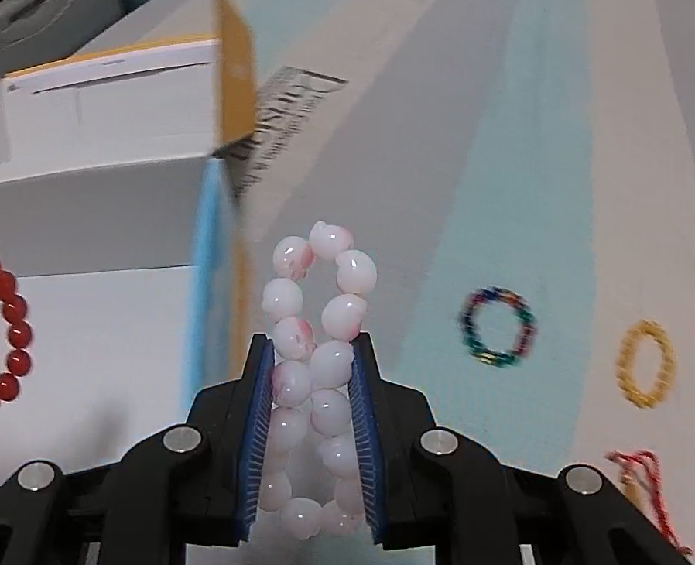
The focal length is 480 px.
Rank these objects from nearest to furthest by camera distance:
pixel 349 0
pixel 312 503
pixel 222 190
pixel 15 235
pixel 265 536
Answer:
pixel 312 503 → pixel 265 536 → pixel 222 190 → pixel 15 235 → pixel 349 0

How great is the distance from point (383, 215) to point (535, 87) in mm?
322

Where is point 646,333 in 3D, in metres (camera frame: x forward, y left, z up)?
(0.346, -0.253, -0.050)

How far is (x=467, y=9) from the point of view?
70.0cm

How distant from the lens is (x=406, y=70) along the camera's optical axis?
59.1 cm

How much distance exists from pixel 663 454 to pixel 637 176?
12.51 inches

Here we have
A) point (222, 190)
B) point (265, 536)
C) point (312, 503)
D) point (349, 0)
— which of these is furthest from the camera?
point (349, 0)

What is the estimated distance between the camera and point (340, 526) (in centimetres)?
11.3

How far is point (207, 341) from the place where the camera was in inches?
9.82

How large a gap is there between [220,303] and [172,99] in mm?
332

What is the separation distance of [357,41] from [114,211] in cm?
47.1

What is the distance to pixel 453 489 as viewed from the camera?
0.068m

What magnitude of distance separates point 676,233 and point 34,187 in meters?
0.602

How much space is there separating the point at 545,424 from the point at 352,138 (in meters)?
0.352

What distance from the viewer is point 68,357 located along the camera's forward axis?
1.153 ft

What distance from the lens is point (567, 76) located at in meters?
0.581

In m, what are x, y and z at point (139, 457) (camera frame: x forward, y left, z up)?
(0.070, 0.034, -0.030)

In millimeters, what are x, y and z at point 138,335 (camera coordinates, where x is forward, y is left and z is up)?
(365, 171, -47)

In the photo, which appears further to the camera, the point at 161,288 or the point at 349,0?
the point at 349,0

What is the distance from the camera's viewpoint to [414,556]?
27.2 cm

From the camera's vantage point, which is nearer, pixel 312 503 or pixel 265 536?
pixel 312 503

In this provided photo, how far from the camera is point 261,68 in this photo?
2.002 feet

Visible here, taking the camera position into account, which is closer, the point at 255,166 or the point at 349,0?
the point at 255,166
